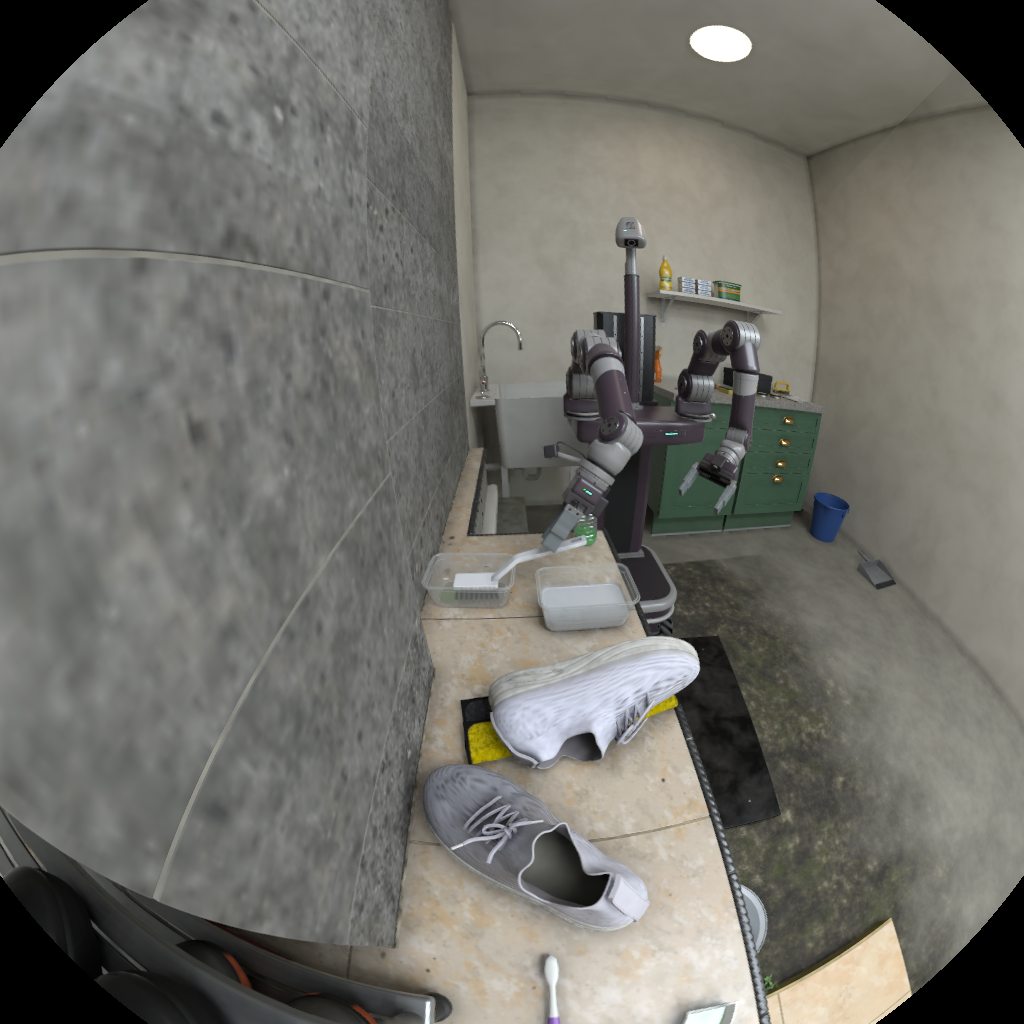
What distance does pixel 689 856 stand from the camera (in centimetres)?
26.0

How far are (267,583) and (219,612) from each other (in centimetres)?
4.3

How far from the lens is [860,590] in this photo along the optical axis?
1468mm

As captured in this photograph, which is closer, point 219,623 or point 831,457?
point 219,623

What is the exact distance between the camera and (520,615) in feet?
2.181

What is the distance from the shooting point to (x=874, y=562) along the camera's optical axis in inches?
63.47

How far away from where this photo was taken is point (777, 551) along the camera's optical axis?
75.18 inches

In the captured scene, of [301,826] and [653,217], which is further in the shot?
[653,217]

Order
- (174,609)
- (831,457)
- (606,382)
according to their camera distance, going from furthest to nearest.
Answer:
(831,457) → (606,382) → (174,609)

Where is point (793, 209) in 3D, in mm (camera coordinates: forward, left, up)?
(1564, -2051, 2204)

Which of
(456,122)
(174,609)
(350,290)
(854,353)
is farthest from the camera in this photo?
(854,353)

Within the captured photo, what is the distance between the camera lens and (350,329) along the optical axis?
284mm

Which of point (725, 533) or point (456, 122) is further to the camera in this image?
point (725, 533)

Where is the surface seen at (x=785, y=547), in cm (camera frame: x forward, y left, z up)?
(193.8, -171.5, -22.3)

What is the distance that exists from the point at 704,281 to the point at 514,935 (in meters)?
2.596

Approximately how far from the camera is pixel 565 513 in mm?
627

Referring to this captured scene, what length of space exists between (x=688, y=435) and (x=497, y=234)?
67.08 inches

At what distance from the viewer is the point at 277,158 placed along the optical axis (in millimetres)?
126

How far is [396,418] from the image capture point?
57.4 cm

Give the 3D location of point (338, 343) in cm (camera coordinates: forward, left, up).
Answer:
(26.3, 14.0, 13.6)

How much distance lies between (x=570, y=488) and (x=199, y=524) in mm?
569

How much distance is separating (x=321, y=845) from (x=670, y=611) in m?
1.400

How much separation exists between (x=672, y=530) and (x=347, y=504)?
217.9 centimetres
